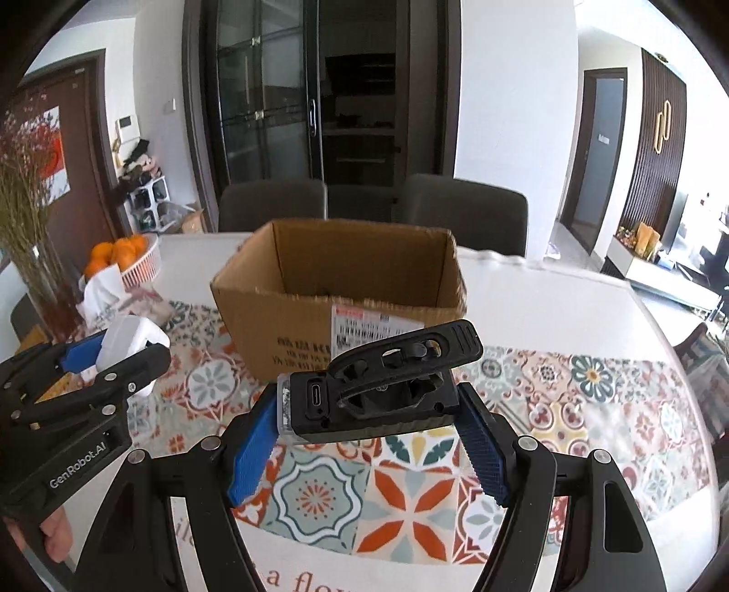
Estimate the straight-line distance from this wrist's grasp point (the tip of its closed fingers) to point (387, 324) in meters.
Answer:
0.103

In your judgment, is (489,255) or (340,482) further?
(489,255)

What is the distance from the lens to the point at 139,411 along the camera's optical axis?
285 millimetres

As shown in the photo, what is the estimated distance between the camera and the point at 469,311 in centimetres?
44.7

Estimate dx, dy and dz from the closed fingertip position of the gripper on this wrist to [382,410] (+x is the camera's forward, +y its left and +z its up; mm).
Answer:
(-33, -4, 2)

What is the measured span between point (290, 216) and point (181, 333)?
1.416 ft

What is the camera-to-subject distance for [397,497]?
0.235 metres

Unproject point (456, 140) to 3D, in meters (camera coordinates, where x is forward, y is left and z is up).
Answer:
(1.110, -0.421, 0.830)

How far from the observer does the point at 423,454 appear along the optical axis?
0.891 ft

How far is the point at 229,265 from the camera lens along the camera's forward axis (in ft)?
0.899

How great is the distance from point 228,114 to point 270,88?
1.098ft

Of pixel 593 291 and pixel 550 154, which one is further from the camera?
pixel 550 154

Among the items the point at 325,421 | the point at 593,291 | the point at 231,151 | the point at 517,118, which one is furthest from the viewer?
the point at 231,151

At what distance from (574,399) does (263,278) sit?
46.3cm

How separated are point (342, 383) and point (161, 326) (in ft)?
1.647

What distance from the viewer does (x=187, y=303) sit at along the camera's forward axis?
468 millimetres

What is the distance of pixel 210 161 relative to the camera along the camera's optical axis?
1452 millimetres

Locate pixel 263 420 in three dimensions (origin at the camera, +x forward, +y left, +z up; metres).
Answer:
(0.086, 0.036, -0.036)

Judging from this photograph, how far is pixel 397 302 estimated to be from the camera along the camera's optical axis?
0.400 metres

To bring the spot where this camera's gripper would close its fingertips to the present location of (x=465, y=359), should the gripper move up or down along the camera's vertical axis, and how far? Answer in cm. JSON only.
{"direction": "up", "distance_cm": 2.3}

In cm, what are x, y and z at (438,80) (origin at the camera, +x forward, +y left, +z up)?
(105.0, -36.3, 121.2)

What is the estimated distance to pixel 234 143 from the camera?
4.573 feet

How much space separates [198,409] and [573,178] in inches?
155.74

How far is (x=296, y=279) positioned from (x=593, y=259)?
307.7 centimetres

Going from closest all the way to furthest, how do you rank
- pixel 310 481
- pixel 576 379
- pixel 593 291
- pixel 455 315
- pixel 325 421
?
pixel 325 421 < pixel 455 315 < pixel 310 481 < pixel 576 379 < pixel 593 291

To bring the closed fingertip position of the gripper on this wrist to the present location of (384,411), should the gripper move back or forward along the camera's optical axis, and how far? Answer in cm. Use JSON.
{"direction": "back", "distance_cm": 3.3}
